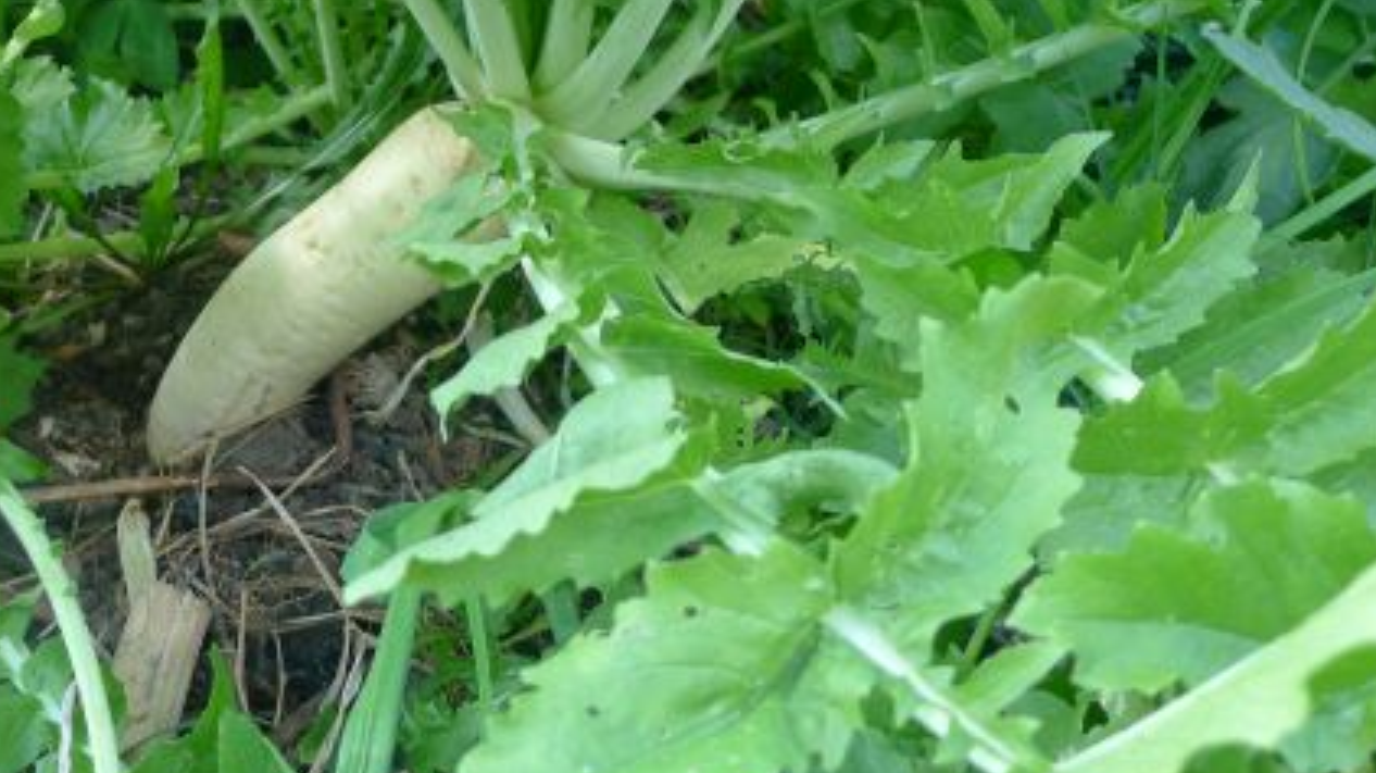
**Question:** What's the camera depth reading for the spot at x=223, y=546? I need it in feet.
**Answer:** That's 4.0ft.

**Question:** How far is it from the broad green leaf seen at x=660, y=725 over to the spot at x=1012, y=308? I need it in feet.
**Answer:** Best guess: 0.5ft.

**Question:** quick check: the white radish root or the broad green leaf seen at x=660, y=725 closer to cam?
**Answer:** The broad green leaf is closer to the camera.

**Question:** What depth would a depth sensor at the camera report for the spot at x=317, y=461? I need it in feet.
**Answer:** 4.1ft from the camera.

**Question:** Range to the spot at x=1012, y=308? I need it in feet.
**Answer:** About 2.8ft from the camera.

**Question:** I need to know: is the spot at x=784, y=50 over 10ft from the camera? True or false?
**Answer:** false

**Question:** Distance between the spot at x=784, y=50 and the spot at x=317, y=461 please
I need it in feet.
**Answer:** Somewhere around 0.9ft.

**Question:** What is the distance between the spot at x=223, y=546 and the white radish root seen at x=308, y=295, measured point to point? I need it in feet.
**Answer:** Estimated: 0.4ft.

